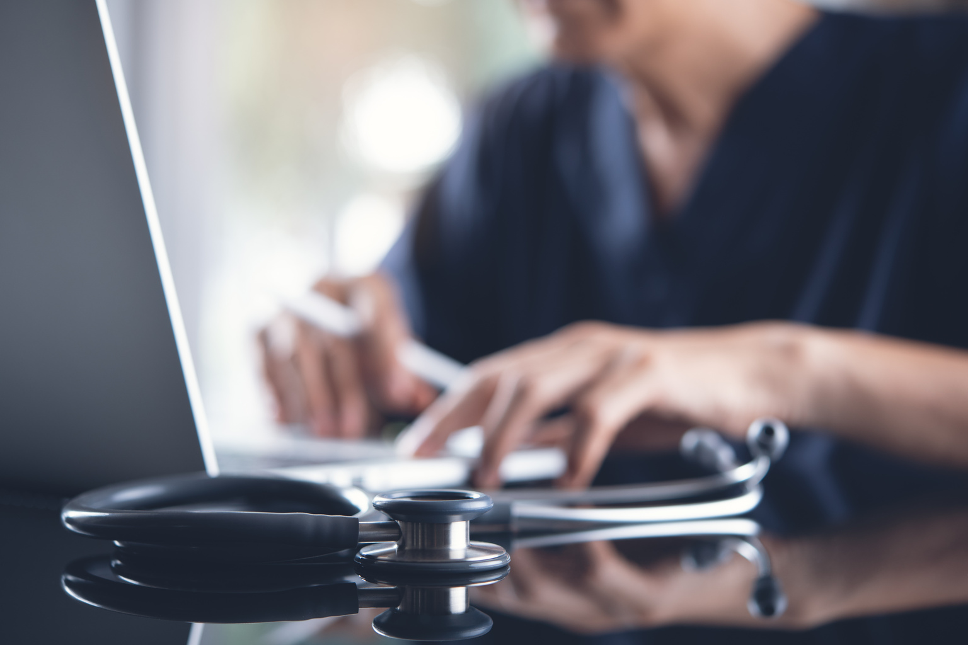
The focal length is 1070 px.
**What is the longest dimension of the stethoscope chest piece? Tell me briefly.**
About 1.7in, I think.

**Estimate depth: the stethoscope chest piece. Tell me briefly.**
Approximately 12.6in.

